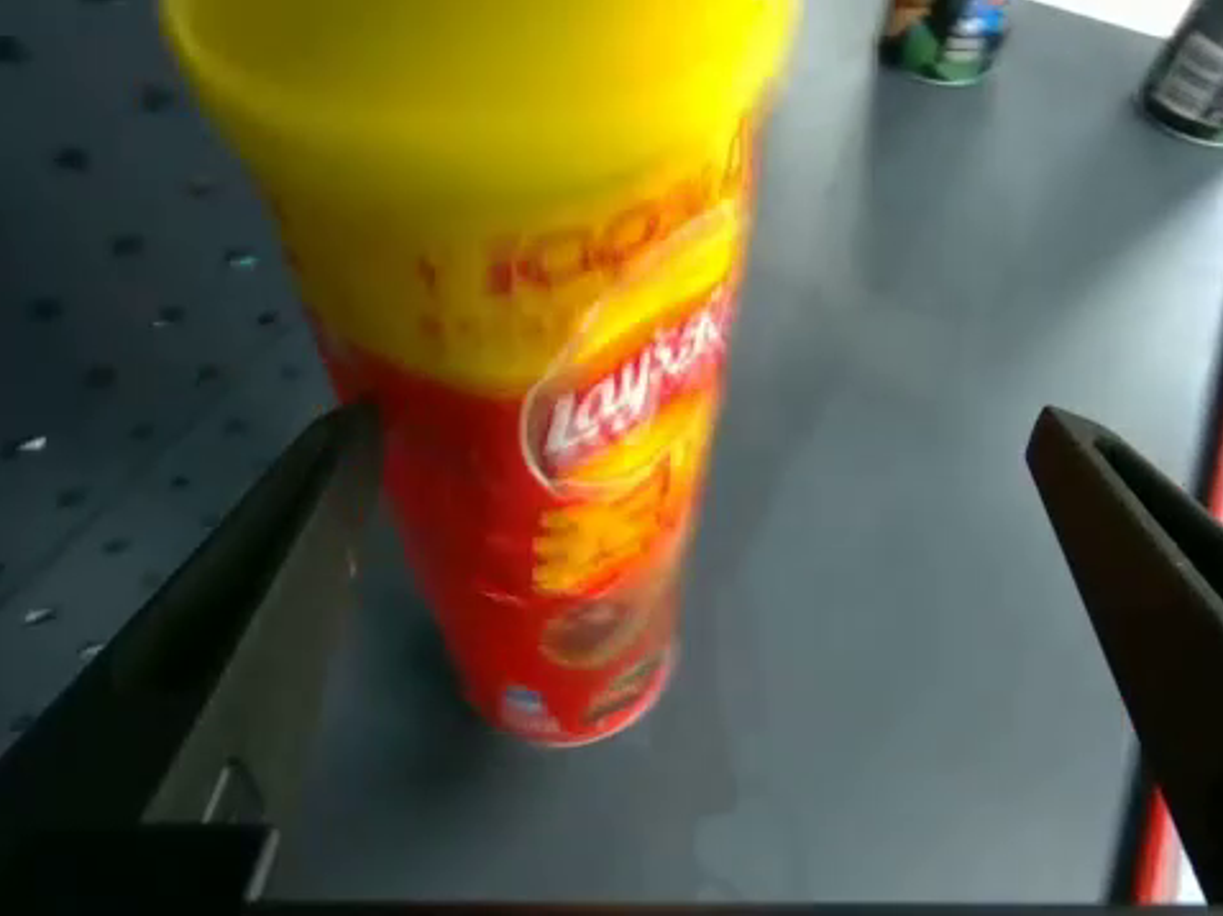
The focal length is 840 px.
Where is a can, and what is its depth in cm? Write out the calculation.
Position in the image: (937, 44)
Endpoints: (881, 39), (1004, 39)
Apparent span = 1004 - 881 = 123 px
Real span ≈ 6.2 cm
Depth = focal length × real span / apparent span = 840 × 6.2 / 123 = 42.3 cm
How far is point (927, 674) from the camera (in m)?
0.269
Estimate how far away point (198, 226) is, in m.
0.235
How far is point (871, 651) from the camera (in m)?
0.274
